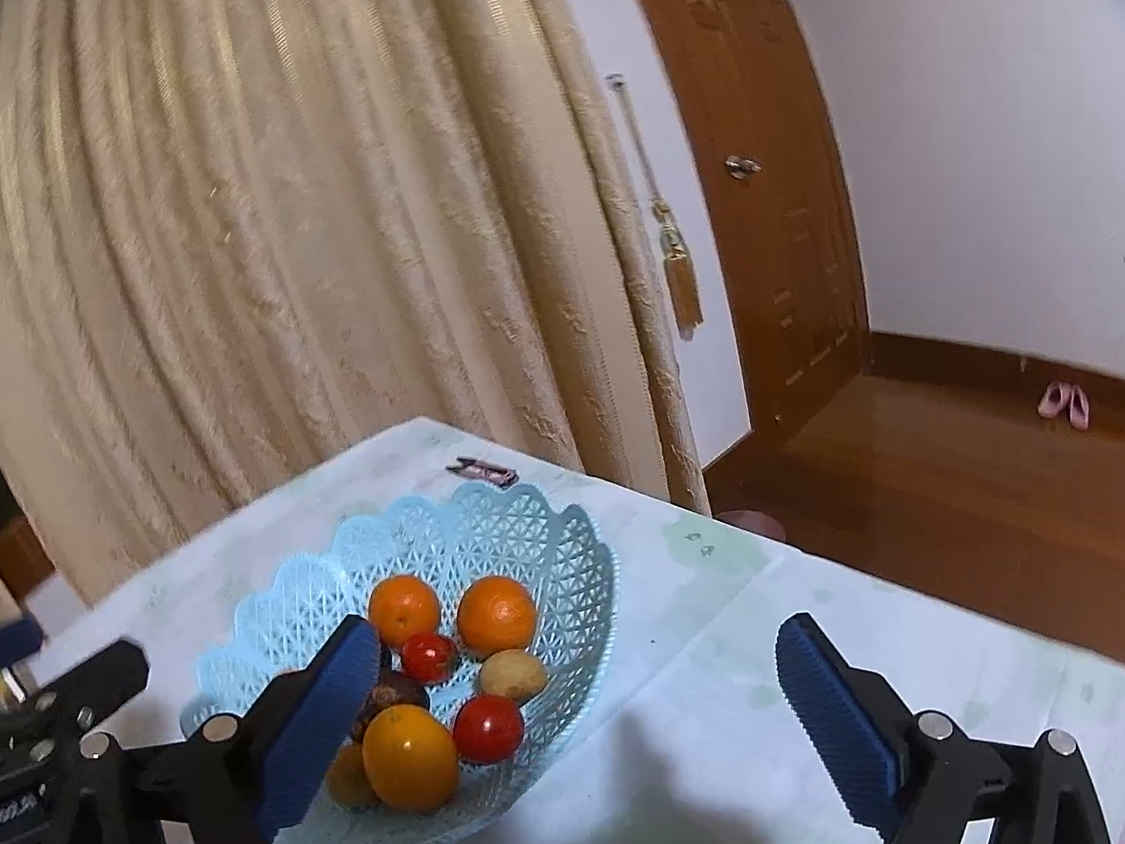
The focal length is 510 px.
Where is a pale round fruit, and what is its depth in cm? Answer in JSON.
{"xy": [512, 675], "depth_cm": 19.4}
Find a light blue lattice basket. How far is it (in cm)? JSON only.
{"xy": [529, 542], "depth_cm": 25.5}
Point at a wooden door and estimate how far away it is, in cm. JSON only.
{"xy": [754, 184], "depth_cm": 133.3}
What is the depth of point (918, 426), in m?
1.584
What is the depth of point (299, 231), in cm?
66.3
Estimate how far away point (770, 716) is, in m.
0.165
